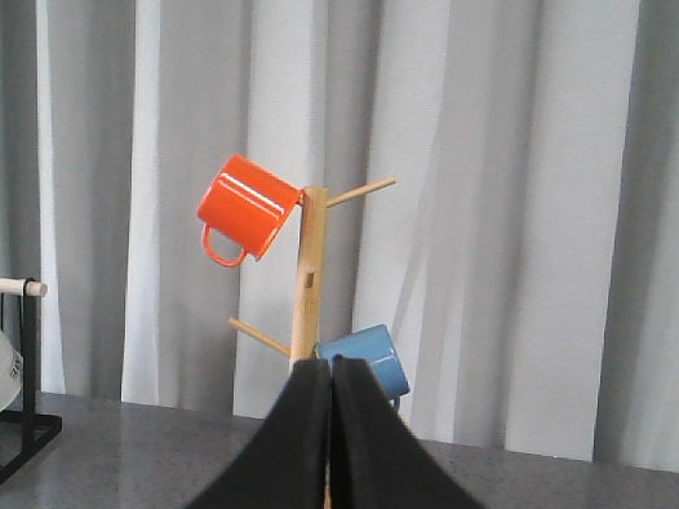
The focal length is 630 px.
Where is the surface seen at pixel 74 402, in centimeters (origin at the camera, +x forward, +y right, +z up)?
(75.4, -31.5, -17.5)

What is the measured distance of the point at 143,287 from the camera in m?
0.73

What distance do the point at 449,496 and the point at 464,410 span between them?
69.8cm

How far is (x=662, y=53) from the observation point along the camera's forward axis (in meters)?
0.65

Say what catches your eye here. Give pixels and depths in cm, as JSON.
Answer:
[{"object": "wooden mug tree", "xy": [306, 292], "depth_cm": 56.1}]

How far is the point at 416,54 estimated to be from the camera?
64.2 cm

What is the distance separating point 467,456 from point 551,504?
4.09 inches

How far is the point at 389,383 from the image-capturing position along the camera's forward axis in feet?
1.84

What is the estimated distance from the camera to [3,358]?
1.884 feet

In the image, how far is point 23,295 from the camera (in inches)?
23.24

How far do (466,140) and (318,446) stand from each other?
60.7 cm

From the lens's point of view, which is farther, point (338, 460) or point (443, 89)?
point (443, 89)

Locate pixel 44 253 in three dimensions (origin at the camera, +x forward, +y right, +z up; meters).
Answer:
(0.728, -0.339, 0.001)

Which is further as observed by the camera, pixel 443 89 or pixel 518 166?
pixel 518 166

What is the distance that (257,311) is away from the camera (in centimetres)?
73.6

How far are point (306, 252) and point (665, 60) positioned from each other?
415mm

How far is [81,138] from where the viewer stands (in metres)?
0.71

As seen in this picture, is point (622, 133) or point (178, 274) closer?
point (622, 133)
